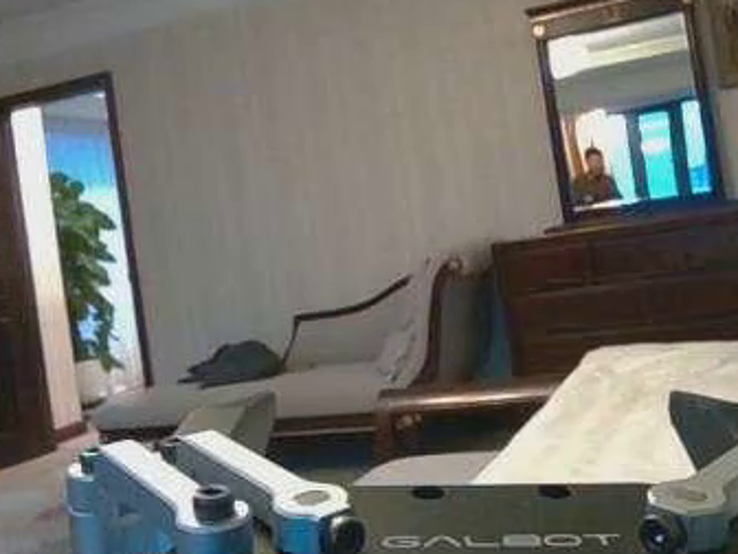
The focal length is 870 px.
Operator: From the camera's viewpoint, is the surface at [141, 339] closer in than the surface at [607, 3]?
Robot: Nope.
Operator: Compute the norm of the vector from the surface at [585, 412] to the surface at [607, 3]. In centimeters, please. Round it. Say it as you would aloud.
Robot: Two hundred sixty-four centimetres.
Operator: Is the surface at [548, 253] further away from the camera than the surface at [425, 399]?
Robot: Yep.
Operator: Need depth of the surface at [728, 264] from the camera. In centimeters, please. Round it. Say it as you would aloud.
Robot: Three hundred nine centimetres.
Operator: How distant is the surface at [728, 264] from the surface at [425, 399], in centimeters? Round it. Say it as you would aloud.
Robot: One hundred sixty-one centimetres.
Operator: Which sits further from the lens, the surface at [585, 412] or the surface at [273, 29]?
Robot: The surface at [273, 29].
